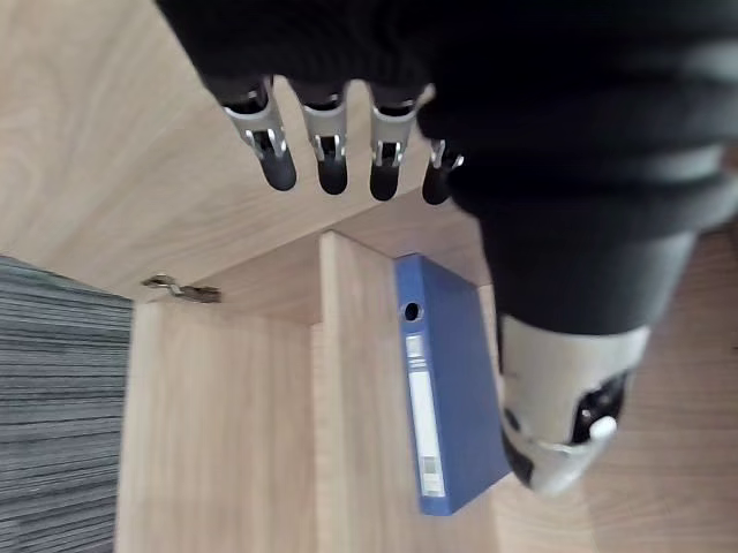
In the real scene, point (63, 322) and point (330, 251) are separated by 451mm, point to point.
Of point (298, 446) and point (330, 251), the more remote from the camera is point (298, 446).
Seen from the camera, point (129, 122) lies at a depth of 206mm.
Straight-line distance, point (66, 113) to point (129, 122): 36mm.
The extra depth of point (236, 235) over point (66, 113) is 113mm.
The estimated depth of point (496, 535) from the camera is 491mm.
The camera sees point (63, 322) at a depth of 505mm.
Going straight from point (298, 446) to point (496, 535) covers 357mm.
